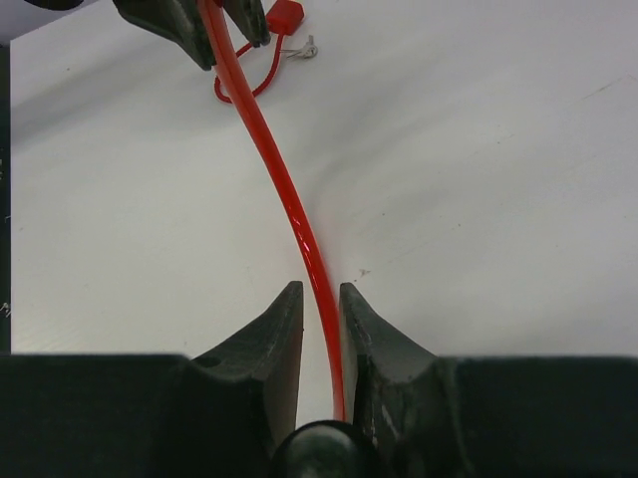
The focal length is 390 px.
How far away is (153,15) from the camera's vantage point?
14.3cm

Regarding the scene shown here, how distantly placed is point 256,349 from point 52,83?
539 mm

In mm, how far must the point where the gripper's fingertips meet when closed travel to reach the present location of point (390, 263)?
128

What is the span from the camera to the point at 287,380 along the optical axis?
0.081 metres

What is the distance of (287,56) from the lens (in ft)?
1.314

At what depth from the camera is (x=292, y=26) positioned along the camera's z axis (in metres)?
0.412

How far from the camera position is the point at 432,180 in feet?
0.964

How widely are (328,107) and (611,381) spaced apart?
1.145ft

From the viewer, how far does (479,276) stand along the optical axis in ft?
0.825

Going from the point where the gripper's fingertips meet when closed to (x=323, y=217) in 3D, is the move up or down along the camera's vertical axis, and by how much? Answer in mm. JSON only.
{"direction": "up", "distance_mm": 38}

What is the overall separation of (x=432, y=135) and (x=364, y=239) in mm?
108

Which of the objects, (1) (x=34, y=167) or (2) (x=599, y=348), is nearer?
(2) (x=599, y=348)

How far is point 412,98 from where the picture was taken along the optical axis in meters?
0.340

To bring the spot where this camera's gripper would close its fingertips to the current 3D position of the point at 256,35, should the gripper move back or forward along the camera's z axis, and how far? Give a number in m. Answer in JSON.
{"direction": "back", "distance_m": 0.037}

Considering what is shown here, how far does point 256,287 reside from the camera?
0.279 metres

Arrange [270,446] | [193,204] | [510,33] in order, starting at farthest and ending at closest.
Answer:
[510,33]
[193,204]
[270,446]

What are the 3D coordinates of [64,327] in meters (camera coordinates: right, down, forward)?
(-0.197, 0.064, 0.295)

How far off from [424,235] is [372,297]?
58 millimetres

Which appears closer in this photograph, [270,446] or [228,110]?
[270,446]

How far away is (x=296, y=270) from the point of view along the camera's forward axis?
0.916 feet

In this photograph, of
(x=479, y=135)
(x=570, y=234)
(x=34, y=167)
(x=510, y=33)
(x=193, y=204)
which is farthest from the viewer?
(x=34, y=167)

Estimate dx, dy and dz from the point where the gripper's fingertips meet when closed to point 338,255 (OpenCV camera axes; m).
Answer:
(0.012, -0.010, 0.129)

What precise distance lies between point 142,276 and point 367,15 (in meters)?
0.345

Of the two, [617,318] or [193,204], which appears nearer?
[617,318]

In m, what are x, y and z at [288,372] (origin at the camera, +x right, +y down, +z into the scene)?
(-0.007, 0.027, 0.083)

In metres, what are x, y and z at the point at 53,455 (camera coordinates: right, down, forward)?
(-0.021, 0.016, 0.030)

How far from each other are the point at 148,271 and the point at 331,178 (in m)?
0.162
